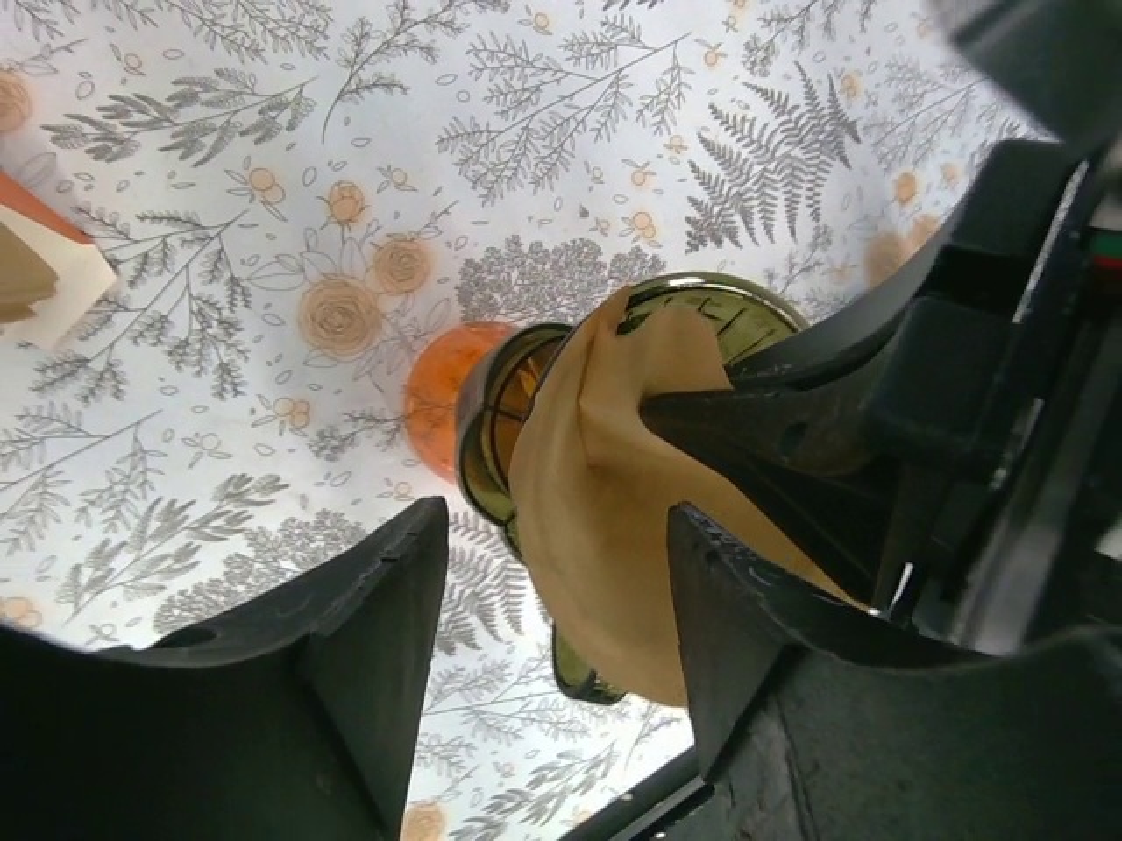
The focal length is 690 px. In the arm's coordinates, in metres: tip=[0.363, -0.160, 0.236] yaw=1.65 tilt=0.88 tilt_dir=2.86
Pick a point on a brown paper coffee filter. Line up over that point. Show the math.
Brown paper coffee filter: at (598, 480)
Spot straight below the gripper: (524, 501)
Gap right in the picture ~ 0.021 m
Gap up in the picture ~ 0.003 m
Picture right, in the arm's axes = (cos(yaw), sin(yaw)) = (cos(1.65), sin(1.65)) = (-0.079, 0.997)
Picture up, in the arm's axes = (-sin(yaw), cos(yaw)) = (-0.997, -0.079)
Move = gap right * picture right + gap up * picture up = 0.021 * (-0.079, 0.997) + 0.003 * (-0.997, -0.079) = (-0.005, 0.021) m
Target = tip + move = (0.363, -0.160) + (-0.005, 0.021) = (0.358, -0.139) m
Distance to move = sqrt((-0.005)**2 + 0.021**2) = 0.022 m
Lined up before moving (within 0.02 m)? 0.022 >= 0.02, so no
